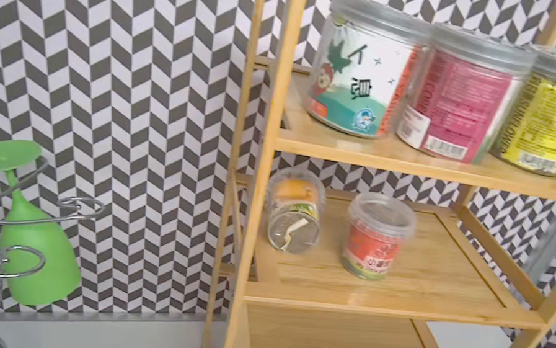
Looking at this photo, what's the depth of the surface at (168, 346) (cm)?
66.6 cm.
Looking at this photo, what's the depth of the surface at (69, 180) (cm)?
60.7 cm.
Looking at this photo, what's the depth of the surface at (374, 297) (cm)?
40.5 cm.
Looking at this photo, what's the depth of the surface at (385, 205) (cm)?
45.2 cm.
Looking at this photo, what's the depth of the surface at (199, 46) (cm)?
57.4 cm.
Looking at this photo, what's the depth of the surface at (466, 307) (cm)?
43.0 cm.
